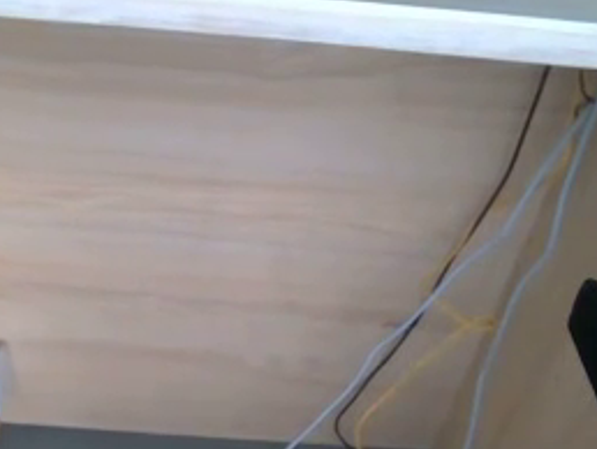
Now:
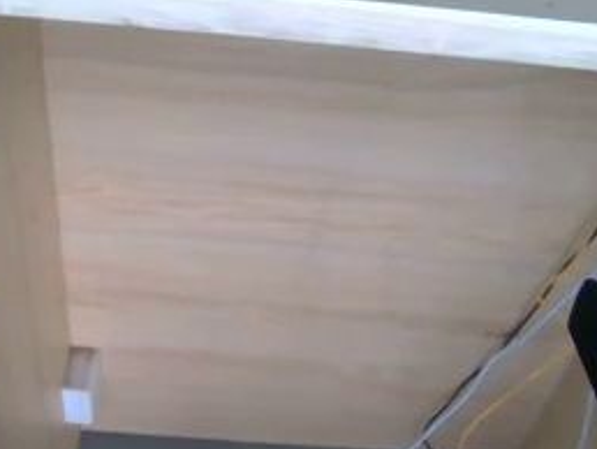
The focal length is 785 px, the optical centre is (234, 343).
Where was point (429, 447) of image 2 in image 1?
[341, 439]
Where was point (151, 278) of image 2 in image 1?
[46, 268]
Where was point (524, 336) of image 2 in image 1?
[415, 326]
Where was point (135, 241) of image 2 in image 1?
[25, 231]
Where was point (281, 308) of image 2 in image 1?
[178, 299]
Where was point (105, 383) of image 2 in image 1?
[13, 375]
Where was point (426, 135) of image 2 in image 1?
[298, 123]
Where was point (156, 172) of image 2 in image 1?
[36, 161]
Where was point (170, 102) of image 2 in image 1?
[40, 92]
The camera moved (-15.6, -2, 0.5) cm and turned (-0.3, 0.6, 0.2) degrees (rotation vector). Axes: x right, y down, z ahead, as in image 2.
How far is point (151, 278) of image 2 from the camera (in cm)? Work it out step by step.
Match in image 1: (46, 268)
Lens distortion: small
Corrected for the turn = (46, 268) rotated by (0.3, -0.6, -0.2) degrees = (37, 264)
Shift in x = 37 - 151 = -114 px
Pixels from centre = 37 - 234 = -197 px
Depth = (focal length * move right - pixels from centre * move ahead) / shift = (785 * (-15.6) - (-197) * 0.5) / (-114) = (-12246 - (-98.5)) / (-114) = -12147.5 / (-114) = 106.6 cm
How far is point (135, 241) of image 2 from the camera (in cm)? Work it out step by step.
Match in image 1: (25, 231)
Lens distortion: small
Corrected for the turn = (25, 231) rotated by (0.3, -0.6, -0.2) degrees = (16, 227)
Shift in x = 16 - 135 = -119 px
Pixels from centre = 16 - 234 = -218 px
Depth = (focal length * move right - pixels from centre * move ahead) / shift = (785 * (-15.6) - (-218) * 0.5) / (-119) = (-12246 - (-109)) / (-119) = -12137 / (-119) = 102.0 cm
